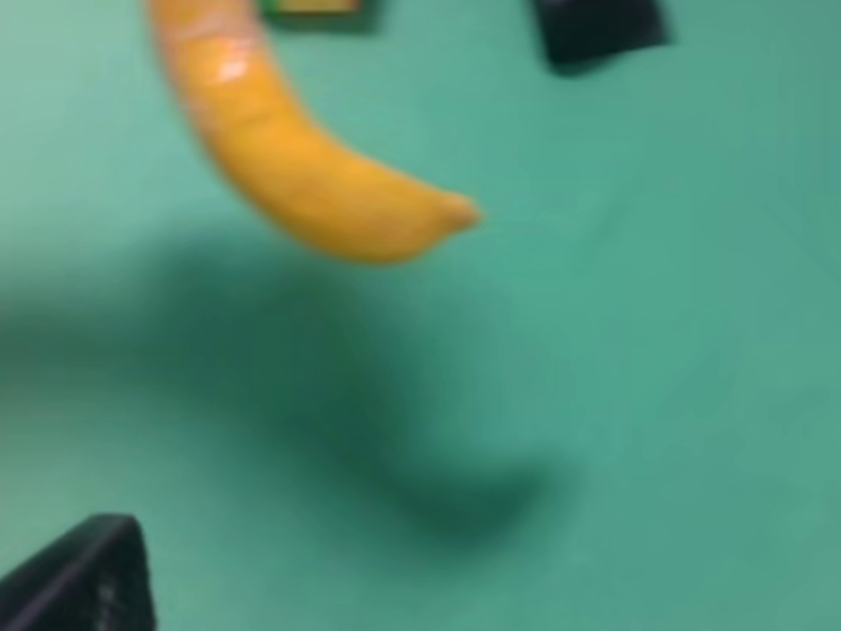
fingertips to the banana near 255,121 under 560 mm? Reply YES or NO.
YES
